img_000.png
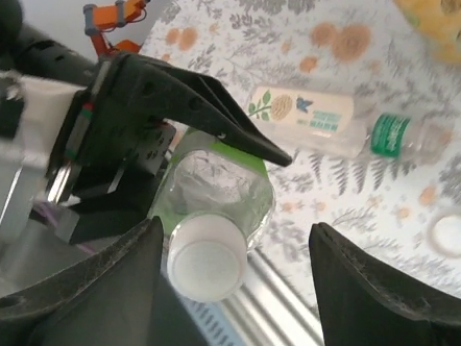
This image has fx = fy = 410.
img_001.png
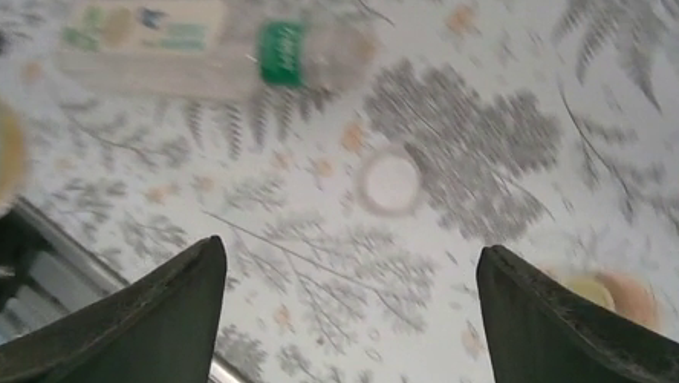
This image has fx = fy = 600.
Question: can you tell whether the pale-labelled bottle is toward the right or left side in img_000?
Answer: right

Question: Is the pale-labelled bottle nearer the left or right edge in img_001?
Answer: left

